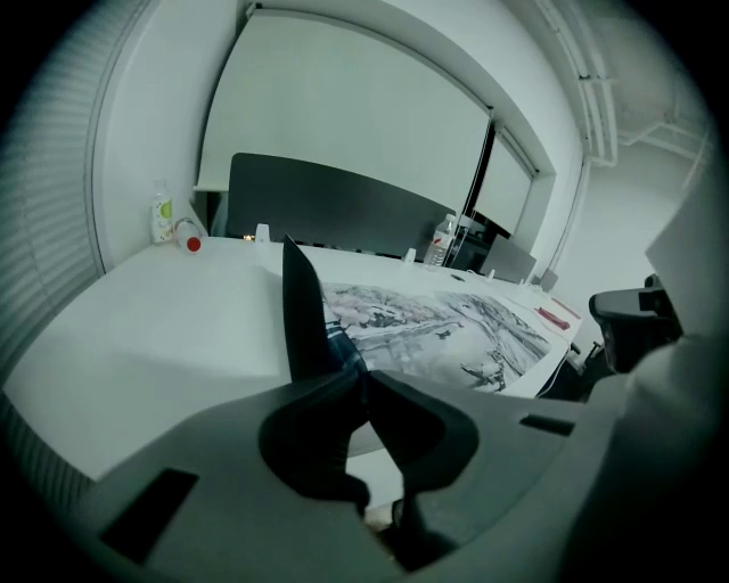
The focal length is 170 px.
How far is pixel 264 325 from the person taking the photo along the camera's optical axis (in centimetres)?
21.0

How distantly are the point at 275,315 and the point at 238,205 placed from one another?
1.301 ft

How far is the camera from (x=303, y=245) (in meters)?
0.529

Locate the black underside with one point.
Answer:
(302, 306)

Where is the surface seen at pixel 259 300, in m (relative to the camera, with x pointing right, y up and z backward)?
(-0.169, -0.016, -0.250)

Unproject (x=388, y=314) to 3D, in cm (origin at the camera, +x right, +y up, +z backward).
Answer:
(4.4, -4.6, -31.0)

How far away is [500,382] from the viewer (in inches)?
8.40

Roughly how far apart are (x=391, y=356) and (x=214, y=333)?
0.231 meters

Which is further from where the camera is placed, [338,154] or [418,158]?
[418,158]

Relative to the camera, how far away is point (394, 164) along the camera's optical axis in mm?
629

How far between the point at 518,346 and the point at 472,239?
1.055 metres

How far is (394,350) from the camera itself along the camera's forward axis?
23.4 centimetres

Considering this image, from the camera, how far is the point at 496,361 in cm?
25.7

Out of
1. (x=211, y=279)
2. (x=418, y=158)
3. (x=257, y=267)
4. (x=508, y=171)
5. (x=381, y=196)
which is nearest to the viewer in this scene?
(x=211, y=279)

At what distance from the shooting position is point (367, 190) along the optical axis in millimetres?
491

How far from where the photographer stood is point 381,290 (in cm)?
38.8

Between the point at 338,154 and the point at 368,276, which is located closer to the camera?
the point at 368,276

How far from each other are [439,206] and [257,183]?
613 millimetres
